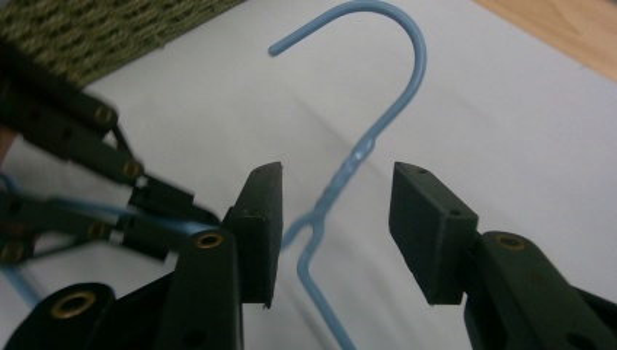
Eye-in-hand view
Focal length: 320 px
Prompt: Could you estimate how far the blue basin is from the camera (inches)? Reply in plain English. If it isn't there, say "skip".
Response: skip

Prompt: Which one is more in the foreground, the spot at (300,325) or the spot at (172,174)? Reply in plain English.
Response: I'd say the spot at (300,325).

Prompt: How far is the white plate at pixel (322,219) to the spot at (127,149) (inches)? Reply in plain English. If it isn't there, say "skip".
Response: skip

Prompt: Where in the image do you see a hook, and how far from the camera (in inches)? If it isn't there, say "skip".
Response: (415,66), 8.3 inches

